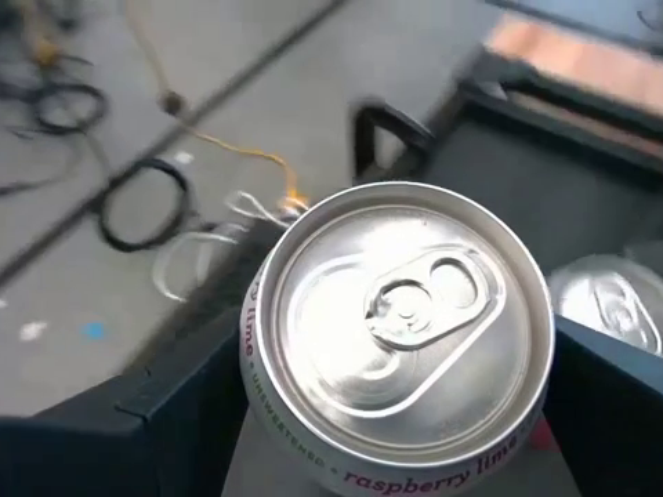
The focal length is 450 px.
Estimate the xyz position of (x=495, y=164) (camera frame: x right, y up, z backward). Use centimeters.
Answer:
(14.1, 7.2, -37.7)

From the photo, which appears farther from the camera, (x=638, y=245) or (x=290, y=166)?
(x=290, y=166)

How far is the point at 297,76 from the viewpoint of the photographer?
179.2 cm

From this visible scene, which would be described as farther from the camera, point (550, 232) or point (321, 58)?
point (321, 58)

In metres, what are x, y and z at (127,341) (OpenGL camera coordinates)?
(-0.551, -0.253, -1.237)

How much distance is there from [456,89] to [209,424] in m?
0.406

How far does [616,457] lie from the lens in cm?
7.0

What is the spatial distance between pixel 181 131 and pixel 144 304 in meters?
0.700

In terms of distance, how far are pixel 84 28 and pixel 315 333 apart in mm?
2489

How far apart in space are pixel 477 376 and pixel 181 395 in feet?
0.171

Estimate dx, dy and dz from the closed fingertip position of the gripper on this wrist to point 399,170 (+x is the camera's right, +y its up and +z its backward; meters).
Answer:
(0.041, 0.085, -0.262)

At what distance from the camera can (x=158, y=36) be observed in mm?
2012

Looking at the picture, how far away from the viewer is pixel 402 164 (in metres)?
0.373

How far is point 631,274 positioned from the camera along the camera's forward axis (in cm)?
18.9

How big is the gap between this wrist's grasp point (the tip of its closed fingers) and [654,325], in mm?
136

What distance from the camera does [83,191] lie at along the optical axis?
156.2cm

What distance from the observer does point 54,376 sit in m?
1.208

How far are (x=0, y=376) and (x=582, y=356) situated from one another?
1.510m

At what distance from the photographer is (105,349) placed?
1.232m

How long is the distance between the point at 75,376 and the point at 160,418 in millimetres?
1344

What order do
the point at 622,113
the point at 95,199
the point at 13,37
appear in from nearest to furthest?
the point at 622,113 < the point at 95,199 < the point at 13,37

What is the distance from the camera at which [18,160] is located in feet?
5.489

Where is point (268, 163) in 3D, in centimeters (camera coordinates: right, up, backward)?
(-21.3, 29.0, -155.0)

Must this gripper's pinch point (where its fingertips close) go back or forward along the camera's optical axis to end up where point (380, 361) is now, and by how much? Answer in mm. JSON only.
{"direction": "back", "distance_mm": 26}

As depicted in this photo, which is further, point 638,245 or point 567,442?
point 638,245

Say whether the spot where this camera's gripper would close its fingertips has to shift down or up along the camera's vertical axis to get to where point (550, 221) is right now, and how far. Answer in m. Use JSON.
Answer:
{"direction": "up", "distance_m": 0.042}

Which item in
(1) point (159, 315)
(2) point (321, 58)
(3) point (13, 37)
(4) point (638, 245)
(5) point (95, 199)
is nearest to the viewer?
(4) point (638, 245)
